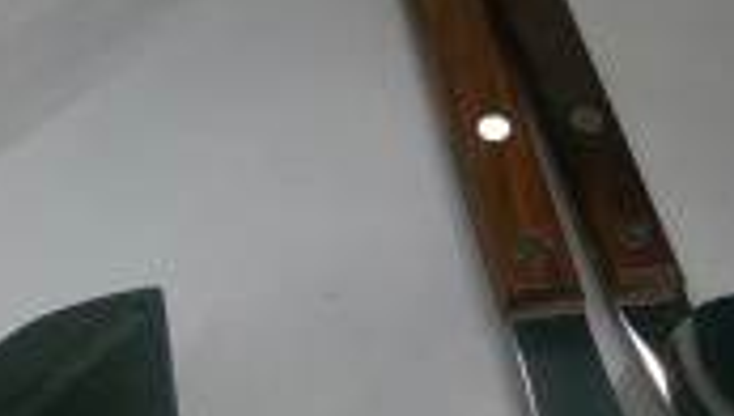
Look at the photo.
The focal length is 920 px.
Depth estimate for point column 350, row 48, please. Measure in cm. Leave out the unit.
19.7

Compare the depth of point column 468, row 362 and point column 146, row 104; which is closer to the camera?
point column 468, row 362

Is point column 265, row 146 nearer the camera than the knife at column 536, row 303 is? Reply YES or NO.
NO

